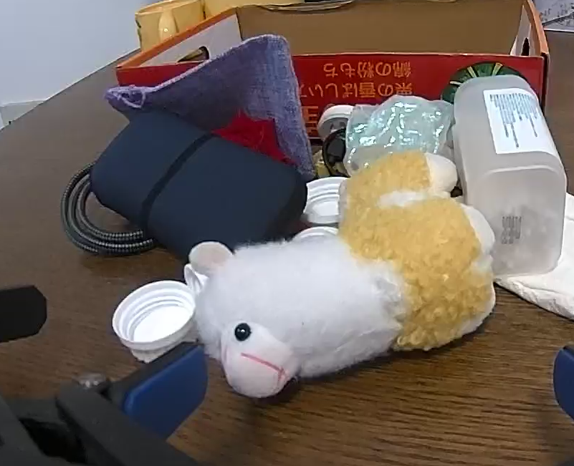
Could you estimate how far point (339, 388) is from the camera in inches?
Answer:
about 8.2 inches
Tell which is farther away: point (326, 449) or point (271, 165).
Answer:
point (271, 165)
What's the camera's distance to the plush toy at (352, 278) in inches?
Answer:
about 7.4 inches
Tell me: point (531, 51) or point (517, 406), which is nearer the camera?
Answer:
point (517, 406)
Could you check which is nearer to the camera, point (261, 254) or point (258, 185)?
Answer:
point (261, 254)
